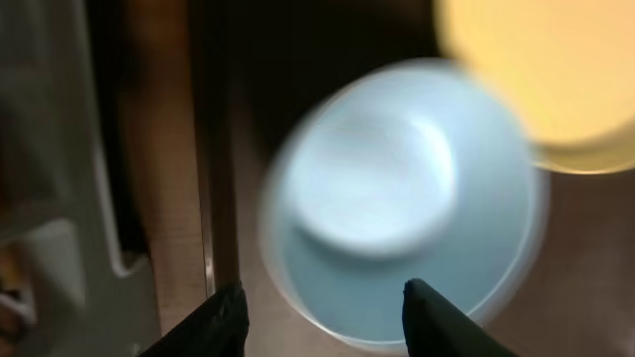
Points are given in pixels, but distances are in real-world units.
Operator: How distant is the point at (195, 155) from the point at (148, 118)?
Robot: 1.1 in
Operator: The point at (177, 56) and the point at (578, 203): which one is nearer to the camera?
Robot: The nearer one is the point at (177, 56).
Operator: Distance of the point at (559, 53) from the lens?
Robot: 7.3 in, roughly.
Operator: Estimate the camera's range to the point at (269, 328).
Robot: About 7.5 in.
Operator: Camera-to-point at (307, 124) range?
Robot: Roughly 6.8 in from the viewpoint.
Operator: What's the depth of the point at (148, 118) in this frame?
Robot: Somewhere near 6.3 in.
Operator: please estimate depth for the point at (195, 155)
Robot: Roughly 6.6 in from the viewpoint.
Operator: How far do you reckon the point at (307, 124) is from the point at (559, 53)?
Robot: About 5.8 in.
